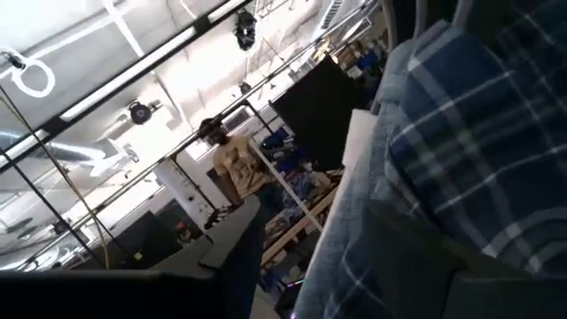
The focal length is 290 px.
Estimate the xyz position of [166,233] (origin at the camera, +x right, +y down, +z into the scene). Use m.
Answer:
(-0.665, 0.395, 1.588)

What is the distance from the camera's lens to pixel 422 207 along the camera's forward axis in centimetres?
12.9

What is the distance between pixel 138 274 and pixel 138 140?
4.176 m

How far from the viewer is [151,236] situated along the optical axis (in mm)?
1545

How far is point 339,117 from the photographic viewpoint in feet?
9.854

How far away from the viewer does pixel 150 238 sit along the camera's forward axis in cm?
153.1

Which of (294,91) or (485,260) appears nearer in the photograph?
(485,260)

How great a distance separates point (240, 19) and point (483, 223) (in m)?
3.844

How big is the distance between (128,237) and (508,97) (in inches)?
66.63

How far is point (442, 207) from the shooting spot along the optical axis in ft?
0.417

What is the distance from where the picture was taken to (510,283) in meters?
0.044

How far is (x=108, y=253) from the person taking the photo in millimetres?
1401

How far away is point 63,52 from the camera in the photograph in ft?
6.820

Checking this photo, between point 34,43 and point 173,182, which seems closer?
point 34,43

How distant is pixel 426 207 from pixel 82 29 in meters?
2.612

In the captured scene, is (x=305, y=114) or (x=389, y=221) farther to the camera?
(x=305, y=114)

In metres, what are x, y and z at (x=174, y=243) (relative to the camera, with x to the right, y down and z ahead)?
(-0.613, 0.447, 1.581)

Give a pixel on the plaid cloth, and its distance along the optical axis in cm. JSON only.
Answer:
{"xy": [478, 133], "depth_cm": 12.7}
